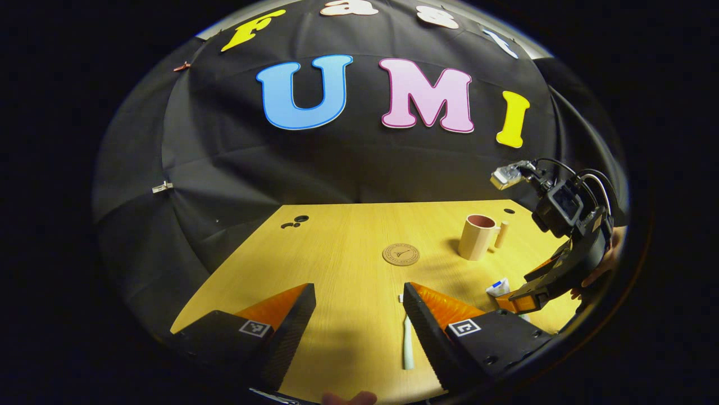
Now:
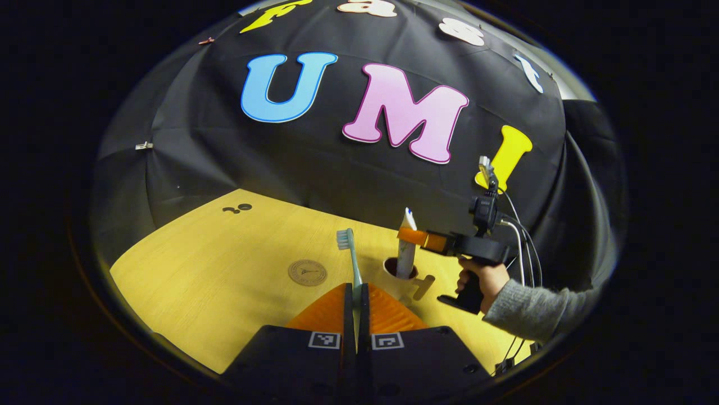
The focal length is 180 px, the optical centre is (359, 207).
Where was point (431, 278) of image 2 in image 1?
[504, 225]
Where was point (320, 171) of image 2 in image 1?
[368, 164]
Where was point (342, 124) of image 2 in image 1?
[380, 115]
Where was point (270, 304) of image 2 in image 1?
[388, 290]
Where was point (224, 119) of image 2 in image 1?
[250, 138]
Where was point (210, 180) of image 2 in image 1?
[250, 205]
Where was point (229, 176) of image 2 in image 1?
[269, 196]
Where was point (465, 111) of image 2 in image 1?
[471, 86]
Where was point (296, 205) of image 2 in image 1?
[348, 204]
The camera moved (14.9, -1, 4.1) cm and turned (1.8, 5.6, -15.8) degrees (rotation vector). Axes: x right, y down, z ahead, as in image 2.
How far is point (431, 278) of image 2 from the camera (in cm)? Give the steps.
In image 1: (504, 225)
Lens distortion: too large to triangulate
Depth by eye ≈ 32.4 cm
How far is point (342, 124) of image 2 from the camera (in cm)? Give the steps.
In image 1: (380, 115)
Lens distortion: too large to triangulate
Depth by eye ≈ 49.6 cm
